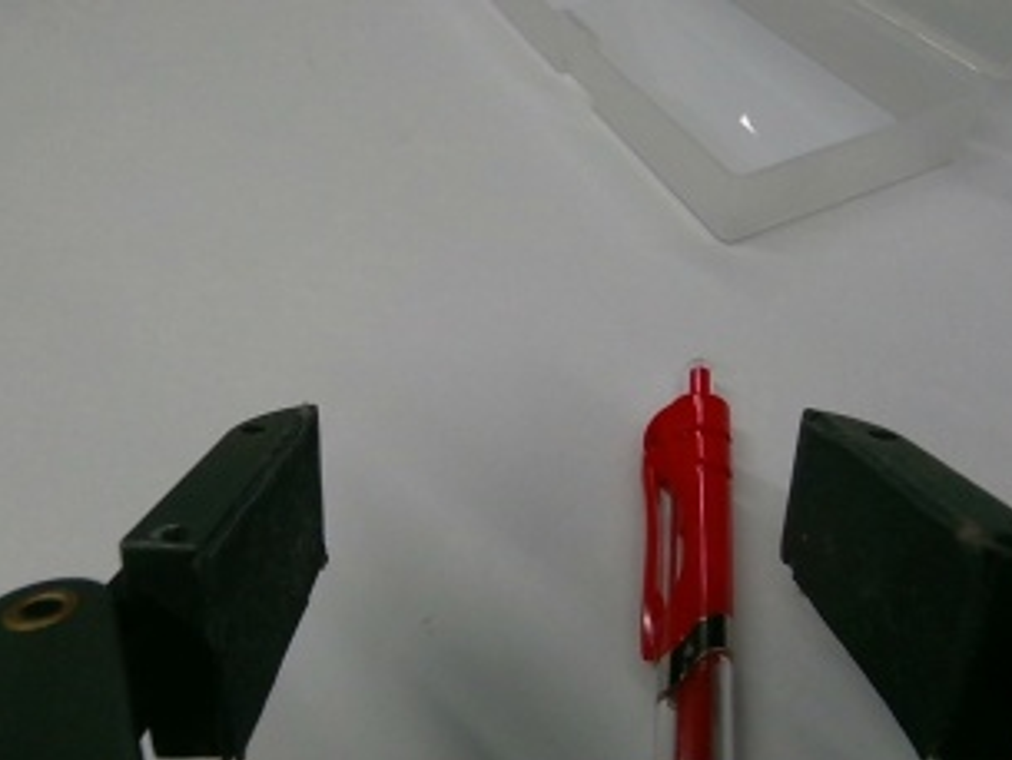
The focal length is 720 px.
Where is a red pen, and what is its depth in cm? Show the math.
Location: (688, 599)
Endpoints: (644, 581), (730, 580)
Span in pixels = √((730 - 644)² + (581 - 580)²) = 86 px
Real span ≈ 1.4 cm
Depth = focal length × real span / span in pixels = 720 × 1.4 / 86 = 11.7 cm
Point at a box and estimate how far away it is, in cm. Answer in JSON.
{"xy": [784, 104], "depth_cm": 20.6}
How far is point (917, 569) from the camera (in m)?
0.07
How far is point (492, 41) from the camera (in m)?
0.25
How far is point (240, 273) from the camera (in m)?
0.19
